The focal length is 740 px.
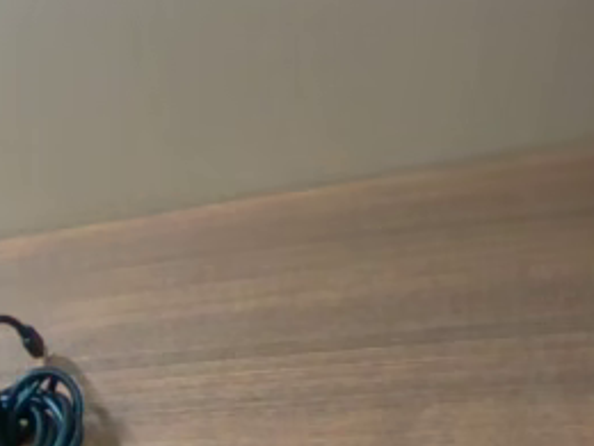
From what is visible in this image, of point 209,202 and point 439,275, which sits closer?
point 439,275

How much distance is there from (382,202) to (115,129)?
0.781 ft

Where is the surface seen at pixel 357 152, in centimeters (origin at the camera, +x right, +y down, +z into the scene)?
(4.8, -5.8, 62.2)

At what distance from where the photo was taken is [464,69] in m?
0.58

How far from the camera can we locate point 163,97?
0.62 m

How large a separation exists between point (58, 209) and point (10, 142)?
0.07m

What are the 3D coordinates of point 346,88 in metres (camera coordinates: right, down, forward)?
(0.037, -0.107, 0.598)

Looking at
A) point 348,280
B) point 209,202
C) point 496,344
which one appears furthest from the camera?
point 209,202

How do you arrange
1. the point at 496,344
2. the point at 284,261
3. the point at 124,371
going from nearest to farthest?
the point at 496,344, the point at 124,371, the point at 284,261

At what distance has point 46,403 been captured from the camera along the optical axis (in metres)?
0.39

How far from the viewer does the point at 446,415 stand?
0.36 m

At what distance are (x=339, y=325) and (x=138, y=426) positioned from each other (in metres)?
0.13

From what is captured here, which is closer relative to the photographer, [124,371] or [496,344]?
[496,344]

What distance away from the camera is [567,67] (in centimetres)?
57.5

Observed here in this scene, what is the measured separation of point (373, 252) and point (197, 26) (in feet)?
0.76

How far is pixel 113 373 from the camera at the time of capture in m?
0.46

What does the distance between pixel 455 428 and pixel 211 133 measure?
0.35 meters

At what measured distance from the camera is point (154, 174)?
651 mm

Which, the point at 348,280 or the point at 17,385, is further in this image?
the point at 348,280

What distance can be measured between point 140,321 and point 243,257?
0.10 meters

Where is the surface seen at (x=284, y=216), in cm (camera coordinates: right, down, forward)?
(-1.2, -0.5, 60.1)

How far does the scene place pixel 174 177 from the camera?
0.65 meters

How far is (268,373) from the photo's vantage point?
1.384ft
